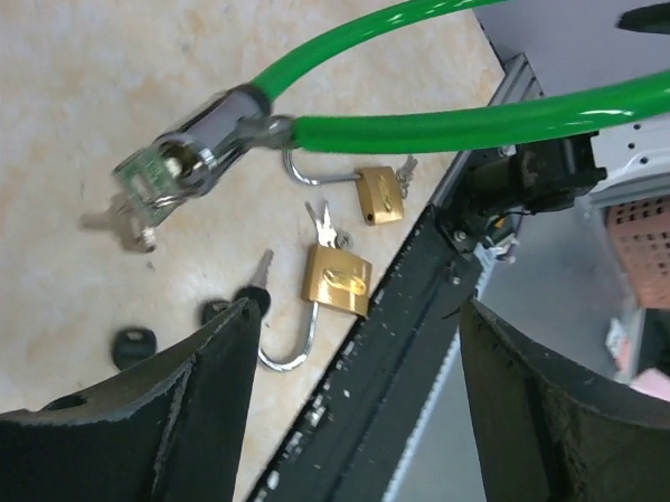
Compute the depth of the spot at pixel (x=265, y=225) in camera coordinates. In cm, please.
The spot at pixel (x=265, y=225) sits about 39.8 cm away.
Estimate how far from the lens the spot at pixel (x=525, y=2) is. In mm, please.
Around 711 mm.
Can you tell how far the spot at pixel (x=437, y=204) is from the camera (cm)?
Somewhere near 55.2 cm.
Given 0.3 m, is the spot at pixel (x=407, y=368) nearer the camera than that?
No
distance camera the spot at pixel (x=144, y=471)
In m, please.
That's 0.080 m.
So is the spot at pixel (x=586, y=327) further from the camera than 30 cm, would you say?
Yes
